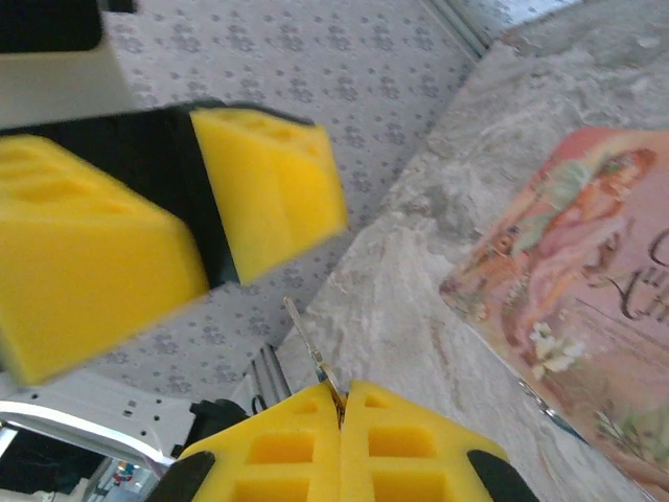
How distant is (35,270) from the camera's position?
0.064 m

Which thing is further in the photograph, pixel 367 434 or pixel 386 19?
pixel 386 19

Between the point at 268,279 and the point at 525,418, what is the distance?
0.553m

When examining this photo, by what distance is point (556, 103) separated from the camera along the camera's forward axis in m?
0.505

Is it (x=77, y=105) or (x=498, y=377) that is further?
(x=498, y=377)

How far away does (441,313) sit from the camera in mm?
460

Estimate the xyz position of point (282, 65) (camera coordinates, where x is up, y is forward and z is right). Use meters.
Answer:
(0.325, 0.710, -0.093)

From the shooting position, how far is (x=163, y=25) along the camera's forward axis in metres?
0.641

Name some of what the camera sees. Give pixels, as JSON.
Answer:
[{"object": "thin silvery key", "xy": [316, 356]}]

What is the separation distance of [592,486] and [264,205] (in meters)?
0.286

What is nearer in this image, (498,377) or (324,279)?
(498,377)

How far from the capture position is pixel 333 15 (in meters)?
0.718

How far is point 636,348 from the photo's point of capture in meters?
0.204

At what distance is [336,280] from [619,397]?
0.536 m

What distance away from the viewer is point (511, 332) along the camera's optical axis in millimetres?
268

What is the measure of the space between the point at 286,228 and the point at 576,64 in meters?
0.567

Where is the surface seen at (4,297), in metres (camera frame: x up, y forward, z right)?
(-0.007, 0.065, -0.053)

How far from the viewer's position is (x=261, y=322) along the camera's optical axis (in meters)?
0.804
